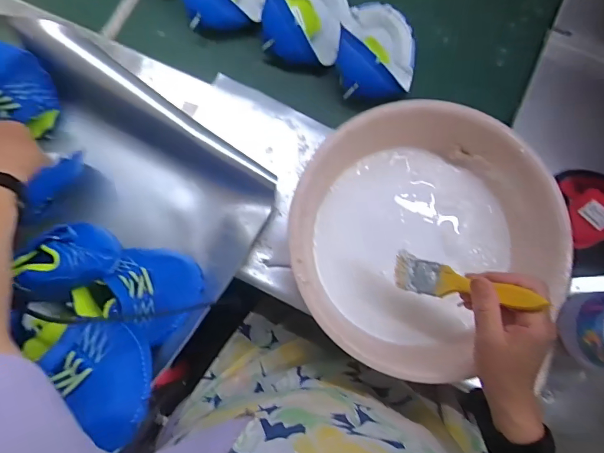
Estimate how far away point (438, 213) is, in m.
0.447
